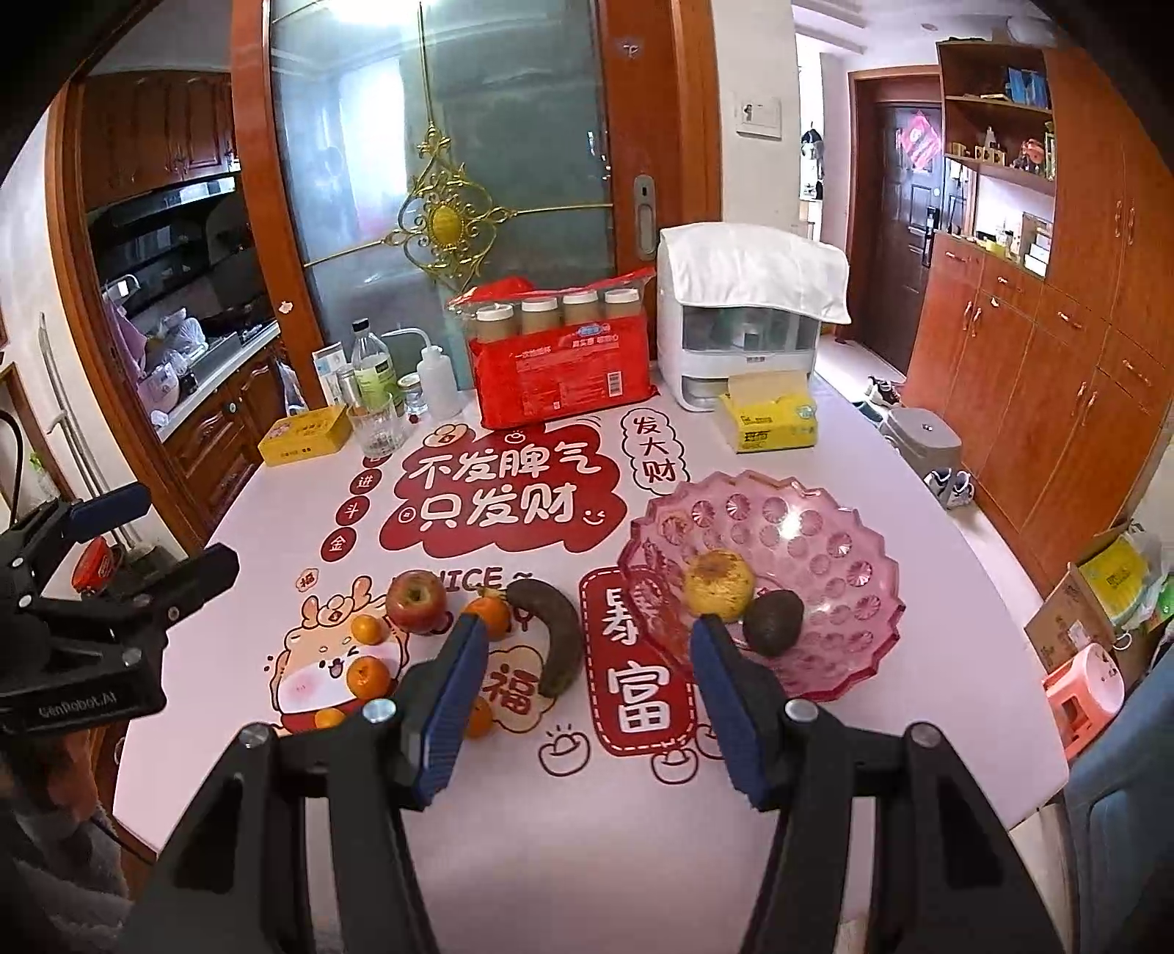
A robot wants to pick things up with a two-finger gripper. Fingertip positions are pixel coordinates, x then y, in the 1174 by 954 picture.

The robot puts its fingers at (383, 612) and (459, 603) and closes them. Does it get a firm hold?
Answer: Yes

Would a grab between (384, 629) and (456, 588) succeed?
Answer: Yes

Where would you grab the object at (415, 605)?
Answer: [[384, 629], [455, 587]]

